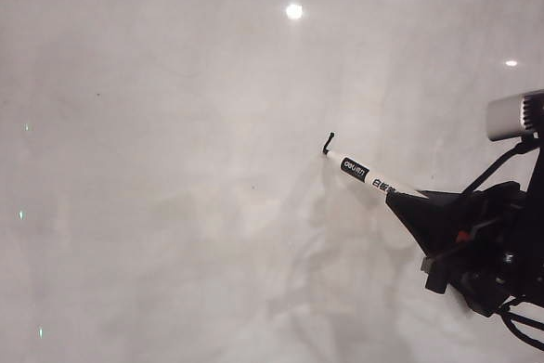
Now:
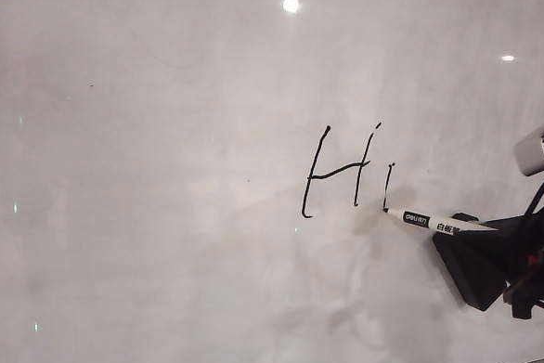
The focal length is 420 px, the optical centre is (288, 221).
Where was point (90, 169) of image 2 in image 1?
[95, 176]
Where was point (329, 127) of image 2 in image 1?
[332, 134]
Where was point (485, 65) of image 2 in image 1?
[488, 71]
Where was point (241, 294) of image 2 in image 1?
[245, 300]
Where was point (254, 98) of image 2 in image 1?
[258, 105]
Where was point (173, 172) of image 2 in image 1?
[177, 178]
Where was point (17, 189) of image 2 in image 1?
[22, 196]
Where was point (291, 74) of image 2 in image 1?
[295, 81]
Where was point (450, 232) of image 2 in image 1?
moved
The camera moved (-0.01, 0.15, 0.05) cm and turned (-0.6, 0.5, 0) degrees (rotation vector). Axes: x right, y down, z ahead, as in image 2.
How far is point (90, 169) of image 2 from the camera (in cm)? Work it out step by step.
Same point in image 1: (95, 176)
Lens distortion: small
Corrected for the turn = (95, 176) rotated by (0.6, -0.5, 0) degrees = (90, 171)
Parallax in y = 171 - 169 = 2 px, too small to triangulate
Depth by eye ≈ 31.6 cm
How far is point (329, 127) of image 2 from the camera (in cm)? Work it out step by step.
Same point in image 1: (332, 134)
Lens distortion: small
Corrected for the turn = (332, 134) rotated by (0.6, -0.5, 0) degrees = (328, 129)
Parallax in y = 129 - 127 = 2 px, too small to triangulate
Depth by eye ≈ 39.1 cm
